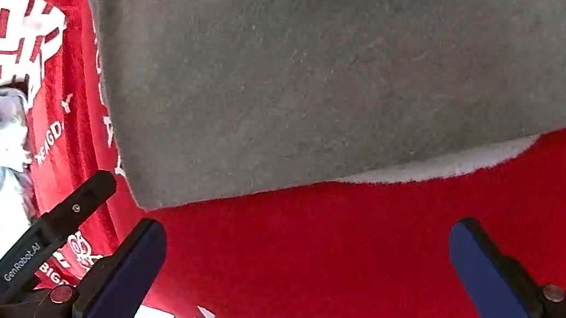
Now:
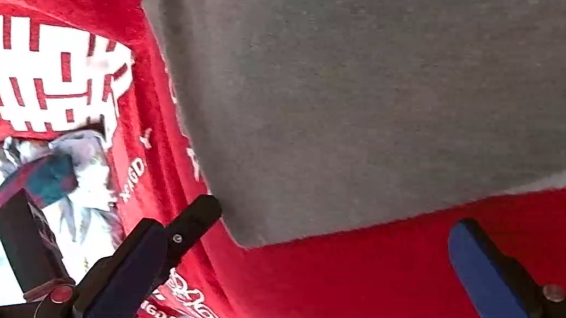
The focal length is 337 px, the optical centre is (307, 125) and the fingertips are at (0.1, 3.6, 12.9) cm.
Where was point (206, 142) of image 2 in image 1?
[122, 116]
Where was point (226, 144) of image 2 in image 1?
[139, 120]
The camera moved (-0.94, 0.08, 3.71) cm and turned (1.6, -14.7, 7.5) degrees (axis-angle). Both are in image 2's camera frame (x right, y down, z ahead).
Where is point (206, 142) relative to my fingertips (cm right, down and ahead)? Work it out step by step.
In image 1: (122, 116)
Lens distortion: too large to triangulate
Depth ≈ 20.9 cm
Right of the camera = (x − centre x) × depth / focal length = (206 − 307) × 20.9 / 337 = -6.3 cm
Down from the camera = (y − centre y) × depth / focal length = (142 − 125) × 20.9 / 337 = 1.1 cm
From the fingertips = (right, down, depth) − fingertips = (-6.3, 1.1, 20.9) − (0.1, 3.6, 12.9) = (-6.4, -2.5, 8.0) cm
Between the fingers? no
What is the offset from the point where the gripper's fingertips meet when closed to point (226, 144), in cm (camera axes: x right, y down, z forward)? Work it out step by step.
In image 1: (139, 120)
Lens distortion: too large to triangulate
Depth ≈ 19.9 cm
Right of the camera = (x − centre x) × depth / focal length = (226 − 307) × 19.9 / 337 = -4.8 cm
Down from the camera = (y − centre y) × depth / focal length = (144 − 125) × 19.9 / 337 = 1.1 cm
From the fingertips = (right, down, depth) − fingertips = (-4.8, 1.1, 19.9) − (0.1, 3.6, 12.9) = (-4.9, -2.5, 7.0) cm
Between the fingers? no
